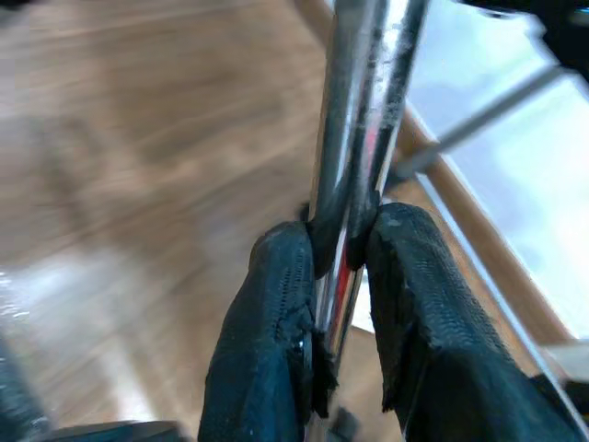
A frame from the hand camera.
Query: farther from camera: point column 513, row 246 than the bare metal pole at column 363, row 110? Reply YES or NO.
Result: YES
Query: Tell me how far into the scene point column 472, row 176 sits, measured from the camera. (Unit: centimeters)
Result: 67.5 cm
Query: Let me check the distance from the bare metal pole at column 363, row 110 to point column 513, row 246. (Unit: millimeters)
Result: 725 mm
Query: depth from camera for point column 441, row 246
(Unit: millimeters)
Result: 78 mm
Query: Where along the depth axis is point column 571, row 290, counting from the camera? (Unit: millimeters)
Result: 654 mm
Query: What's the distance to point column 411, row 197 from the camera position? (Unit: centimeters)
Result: 63.9 cm
